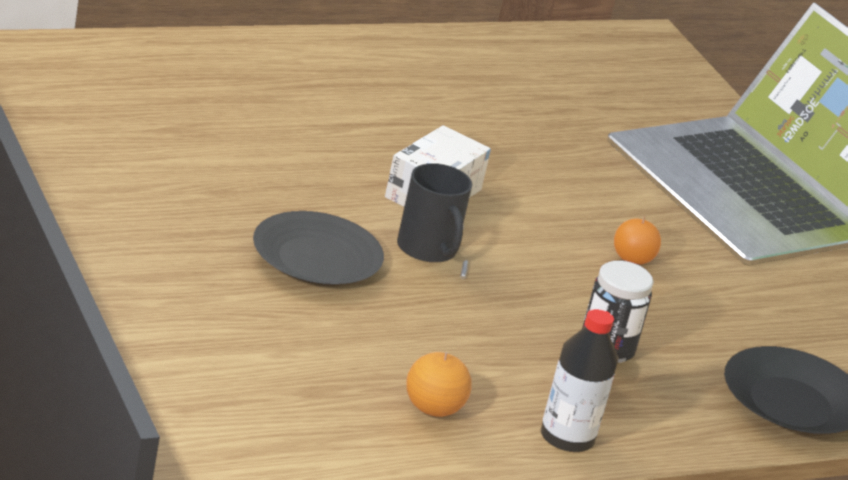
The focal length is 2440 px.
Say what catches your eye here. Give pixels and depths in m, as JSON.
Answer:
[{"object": "bottle", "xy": [581, 386], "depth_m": 2.771}, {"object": "mug", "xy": [434, 212], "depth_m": 3.072}]

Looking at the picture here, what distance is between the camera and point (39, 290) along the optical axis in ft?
9.148

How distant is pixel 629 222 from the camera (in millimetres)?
3186

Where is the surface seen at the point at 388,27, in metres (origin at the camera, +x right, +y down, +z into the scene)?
(-0.053, -0.318, 3.649)

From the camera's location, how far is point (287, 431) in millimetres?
2749

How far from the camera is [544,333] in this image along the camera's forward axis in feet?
9.912

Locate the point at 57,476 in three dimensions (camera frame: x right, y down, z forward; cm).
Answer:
(-41.4, 26.7, 275.9)

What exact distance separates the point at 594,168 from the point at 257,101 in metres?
0.478

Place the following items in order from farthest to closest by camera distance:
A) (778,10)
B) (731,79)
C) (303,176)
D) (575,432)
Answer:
(778,10) > (731,79) > (303,176) > (575,432)

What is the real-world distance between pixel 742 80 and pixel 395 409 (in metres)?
2.915

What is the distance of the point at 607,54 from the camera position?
12.182 feet

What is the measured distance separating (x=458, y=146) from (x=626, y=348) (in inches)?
16.55

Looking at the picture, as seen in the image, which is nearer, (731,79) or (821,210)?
(821,210)

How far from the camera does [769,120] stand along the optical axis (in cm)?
353.8

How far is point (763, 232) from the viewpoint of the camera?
3316mm

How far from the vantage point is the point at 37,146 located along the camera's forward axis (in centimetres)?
316.8

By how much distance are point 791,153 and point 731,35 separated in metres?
2.317

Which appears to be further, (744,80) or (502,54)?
(744,80)
